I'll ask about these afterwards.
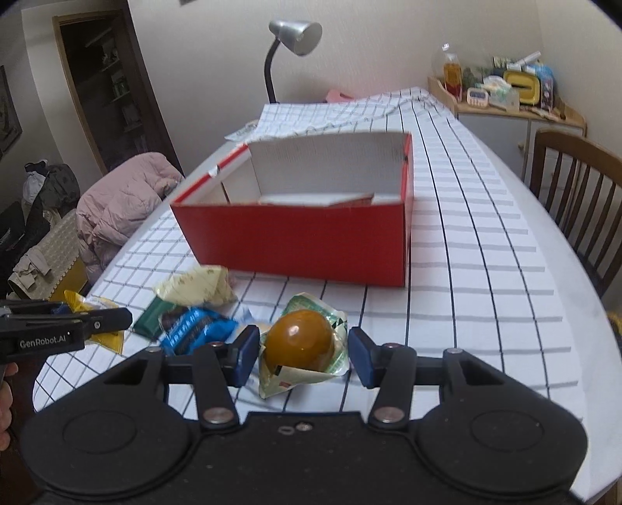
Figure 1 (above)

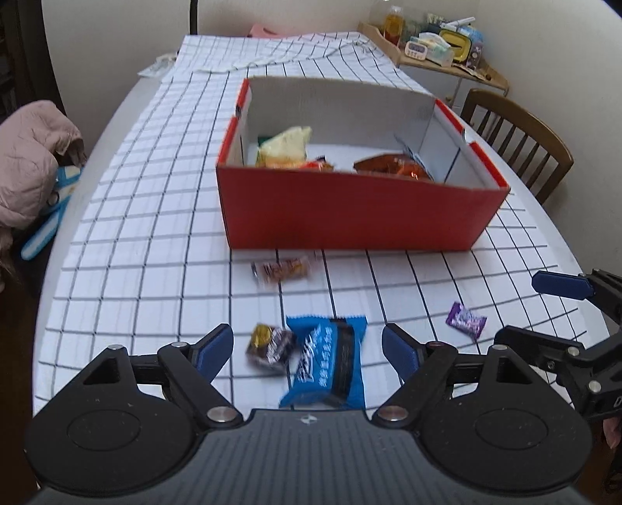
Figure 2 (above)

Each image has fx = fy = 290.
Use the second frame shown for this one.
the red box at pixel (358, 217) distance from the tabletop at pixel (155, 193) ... 263 millimeters
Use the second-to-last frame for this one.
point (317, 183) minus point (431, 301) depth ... 204 millimeters
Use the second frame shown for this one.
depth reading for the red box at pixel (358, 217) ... 261 millimeters
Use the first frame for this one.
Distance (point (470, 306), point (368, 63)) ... 1119 millimeters
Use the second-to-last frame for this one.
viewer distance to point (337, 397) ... 229 millimeters
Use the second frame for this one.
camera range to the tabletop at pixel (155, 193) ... 339 millimeters
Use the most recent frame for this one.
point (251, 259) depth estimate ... 293 millimeters
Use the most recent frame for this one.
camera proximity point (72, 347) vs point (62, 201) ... Point (72, 347)
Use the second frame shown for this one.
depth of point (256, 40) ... 749 millimeters
